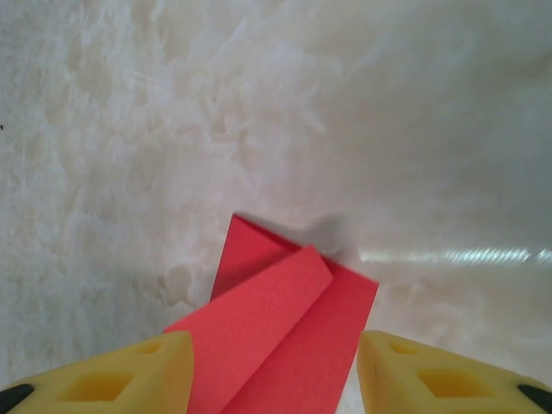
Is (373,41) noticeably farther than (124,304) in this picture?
No

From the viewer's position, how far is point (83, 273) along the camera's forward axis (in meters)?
0.331

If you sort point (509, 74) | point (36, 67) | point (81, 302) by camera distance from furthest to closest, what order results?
point (36, 67) → point (81, 302) → point (509, 74)

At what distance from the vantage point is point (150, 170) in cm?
26.0

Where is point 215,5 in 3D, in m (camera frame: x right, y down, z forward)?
(-0.037, -0.123, 0.219)

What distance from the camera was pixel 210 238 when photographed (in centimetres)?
21.6

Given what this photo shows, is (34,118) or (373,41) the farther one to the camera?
(34,118)

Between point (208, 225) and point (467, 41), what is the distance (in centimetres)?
15.9

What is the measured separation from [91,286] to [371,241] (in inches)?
10.79

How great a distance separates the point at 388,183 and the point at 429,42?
5.6 cm

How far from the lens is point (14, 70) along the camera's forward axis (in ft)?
1.616

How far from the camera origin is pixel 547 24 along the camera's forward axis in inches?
4.53

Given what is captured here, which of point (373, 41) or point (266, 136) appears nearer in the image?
point (373, 41)

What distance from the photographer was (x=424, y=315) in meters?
0.136

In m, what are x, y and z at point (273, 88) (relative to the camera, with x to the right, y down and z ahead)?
(-0.001, -0.062, 0.187)

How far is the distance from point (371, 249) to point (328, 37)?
0.328ft

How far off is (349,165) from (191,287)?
131mm

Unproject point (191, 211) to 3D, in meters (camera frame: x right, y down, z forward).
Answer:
(-0.054, 0.003, 0.228)

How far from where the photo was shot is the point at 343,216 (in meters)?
0.159

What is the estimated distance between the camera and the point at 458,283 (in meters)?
0.128

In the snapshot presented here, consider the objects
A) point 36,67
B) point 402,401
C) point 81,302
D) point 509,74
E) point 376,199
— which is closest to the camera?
point 402,401

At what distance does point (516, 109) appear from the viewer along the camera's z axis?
119mm

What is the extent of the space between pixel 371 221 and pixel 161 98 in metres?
0.181
